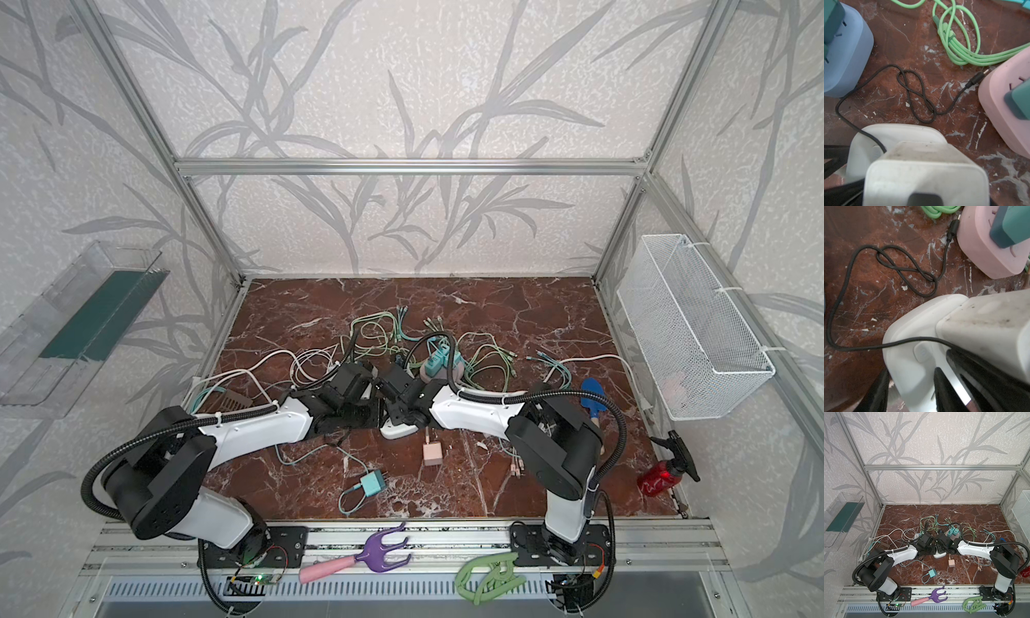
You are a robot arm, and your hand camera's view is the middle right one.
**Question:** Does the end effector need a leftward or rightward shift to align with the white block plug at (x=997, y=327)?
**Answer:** Right.

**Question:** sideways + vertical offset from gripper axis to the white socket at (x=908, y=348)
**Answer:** Left by 0.2 cm, then up by 2.1 cm.

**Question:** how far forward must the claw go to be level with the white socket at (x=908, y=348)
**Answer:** Around 0.6 cm.

